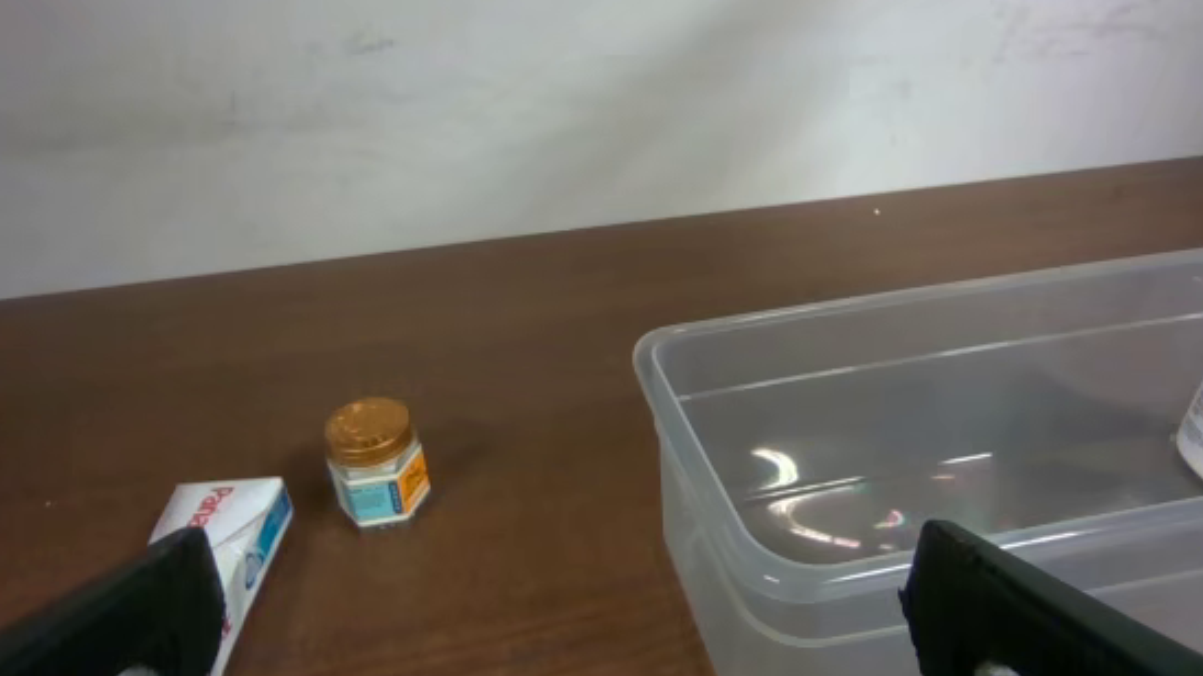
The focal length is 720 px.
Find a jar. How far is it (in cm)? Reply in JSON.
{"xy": [376, 462], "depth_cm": 31.8}
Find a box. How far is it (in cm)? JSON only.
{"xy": [971, 404], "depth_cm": 32.9}
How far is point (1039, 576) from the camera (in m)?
0.075
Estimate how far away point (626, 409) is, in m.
0.405
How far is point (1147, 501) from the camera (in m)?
0.317
